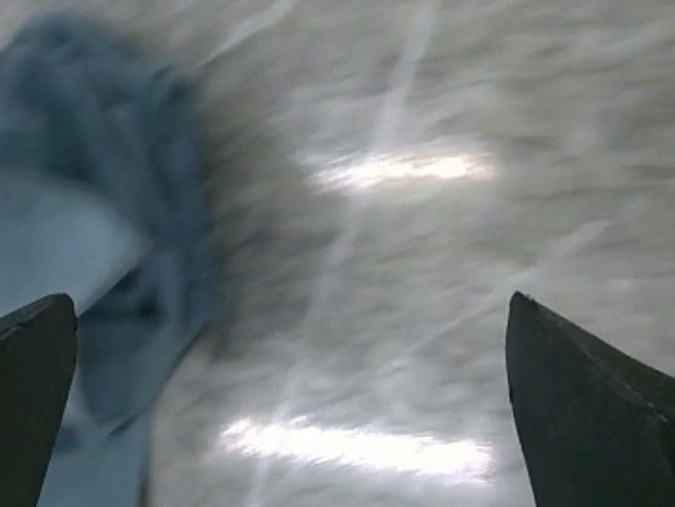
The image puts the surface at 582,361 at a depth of 4.2 inches.
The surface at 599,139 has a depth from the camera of 9.9 inches.
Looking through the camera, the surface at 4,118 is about 9.2 inches away.
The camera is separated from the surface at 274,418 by 11.9 inches.
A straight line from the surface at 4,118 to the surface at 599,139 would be 7.7 inches long.
